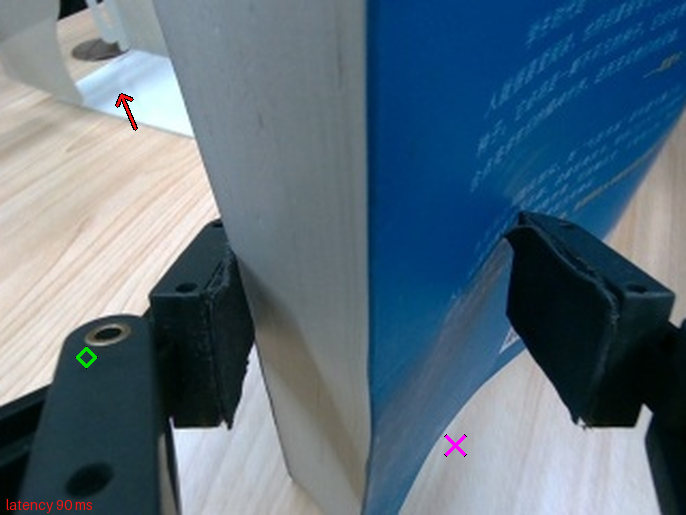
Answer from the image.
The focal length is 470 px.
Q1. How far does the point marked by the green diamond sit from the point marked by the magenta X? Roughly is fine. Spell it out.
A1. fifteen centimetres

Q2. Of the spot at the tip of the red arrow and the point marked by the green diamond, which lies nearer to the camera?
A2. the point marked by the green diamond

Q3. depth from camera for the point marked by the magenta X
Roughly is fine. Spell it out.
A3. seventeen centimetres

